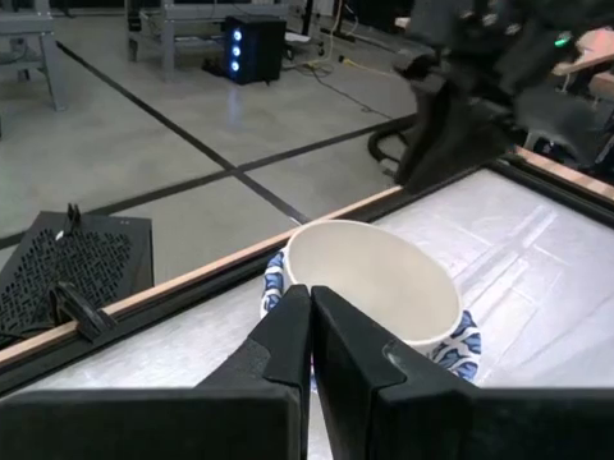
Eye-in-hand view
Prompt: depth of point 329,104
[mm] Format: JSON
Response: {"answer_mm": 3121}

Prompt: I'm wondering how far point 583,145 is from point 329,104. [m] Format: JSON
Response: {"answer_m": 2.994}

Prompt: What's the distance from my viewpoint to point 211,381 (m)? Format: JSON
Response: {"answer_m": 0.060}

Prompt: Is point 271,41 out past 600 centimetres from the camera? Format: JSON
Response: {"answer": false}

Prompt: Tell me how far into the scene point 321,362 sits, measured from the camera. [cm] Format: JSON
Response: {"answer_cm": 8.9}

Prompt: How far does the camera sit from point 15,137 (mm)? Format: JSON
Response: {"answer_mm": 1996}

